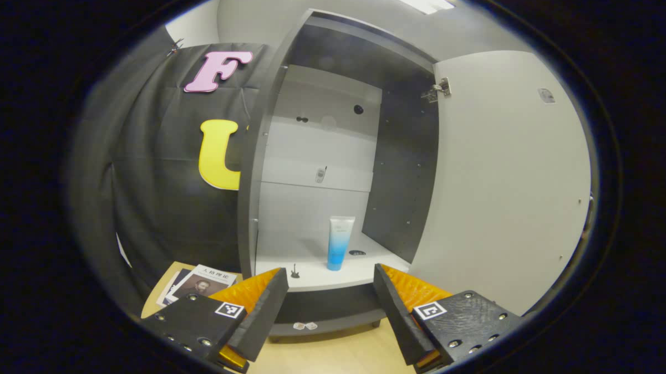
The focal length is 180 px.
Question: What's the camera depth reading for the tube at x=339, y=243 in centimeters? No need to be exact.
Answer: About 36 cm.

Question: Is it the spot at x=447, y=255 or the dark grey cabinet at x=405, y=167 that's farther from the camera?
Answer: Farther: the dark grey cabinet at x=405, y=167

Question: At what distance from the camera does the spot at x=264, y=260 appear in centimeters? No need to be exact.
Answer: 36 cm or so.

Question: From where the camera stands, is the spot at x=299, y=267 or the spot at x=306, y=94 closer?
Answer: The spot at x=299, y=267 is closer.

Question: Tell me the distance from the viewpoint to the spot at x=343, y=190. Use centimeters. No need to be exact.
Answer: That's 63 cm.

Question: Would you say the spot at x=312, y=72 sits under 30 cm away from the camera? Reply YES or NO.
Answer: NO

